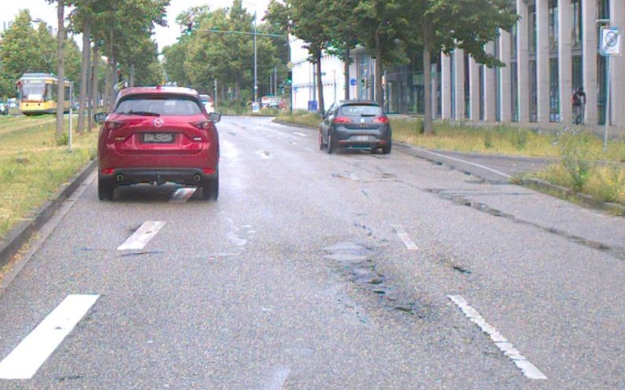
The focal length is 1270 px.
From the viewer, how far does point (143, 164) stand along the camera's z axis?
17.9 m

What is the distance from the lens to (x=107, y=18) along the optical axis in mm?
54063

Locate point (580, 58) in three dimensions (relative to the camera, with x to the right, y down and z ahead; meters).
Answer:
(12.83, -6.29, 61.96)

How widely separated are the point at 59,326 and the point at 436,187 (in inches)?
572

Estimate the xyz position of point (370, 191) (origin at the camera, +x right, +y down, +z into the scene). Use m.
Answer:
(0.96, -0.07, 21.32)

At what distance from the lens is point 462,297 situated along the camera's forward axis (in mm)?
9939

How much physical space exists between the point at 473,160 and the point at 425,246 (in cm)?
1804

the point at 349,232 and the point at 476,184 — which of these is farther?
the point at 476,184

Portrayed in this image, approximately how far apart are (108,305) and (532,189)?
44.8 feet

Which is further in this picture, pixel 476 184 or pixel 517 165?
pixel 517 165

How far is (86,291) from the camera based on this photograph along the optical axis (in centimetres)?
991

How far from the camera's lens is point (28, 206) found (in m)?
15.5

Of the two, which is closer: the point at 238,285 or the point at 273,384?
the point at 273,384

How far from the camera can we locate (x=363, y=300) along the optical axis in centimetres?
967

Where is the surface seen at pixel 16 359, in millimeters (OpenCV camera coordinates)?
(-1710, 908, 7305)

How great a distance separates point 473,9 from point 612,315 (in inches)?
1368

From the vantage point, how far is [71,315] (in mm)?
8876

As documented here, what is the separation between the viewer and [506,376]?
7.20 meters

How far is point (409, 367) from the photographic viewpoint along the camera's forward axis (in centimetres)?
736

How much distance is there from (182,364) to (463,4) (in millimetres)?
37148

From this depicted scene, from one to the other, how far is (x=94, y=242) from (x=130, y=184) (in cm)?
515

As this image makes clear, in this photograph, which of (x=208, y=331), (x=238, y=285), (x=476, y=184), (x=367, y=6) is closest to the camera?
(x=208, y=331)

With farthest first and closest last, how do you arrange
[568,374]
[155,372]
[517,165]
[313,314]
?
[517,165]
[313,314]
[568,374]
[155,372]
